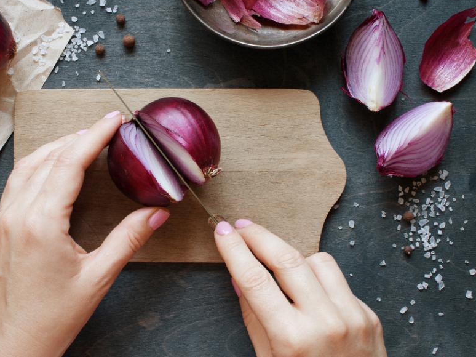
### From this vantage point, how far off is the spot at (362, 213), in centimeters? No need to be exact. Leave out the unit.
43

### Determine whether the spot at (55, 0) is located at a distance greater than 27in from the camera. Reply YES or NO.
NO.

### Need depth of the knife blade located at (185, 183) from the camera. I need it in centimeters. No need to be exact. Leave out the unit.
38

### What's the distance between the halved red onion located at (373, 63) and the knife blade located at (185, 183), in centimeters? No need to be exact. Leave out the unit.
15

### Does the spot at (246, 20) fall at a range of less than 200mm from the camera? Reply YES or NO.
NO.

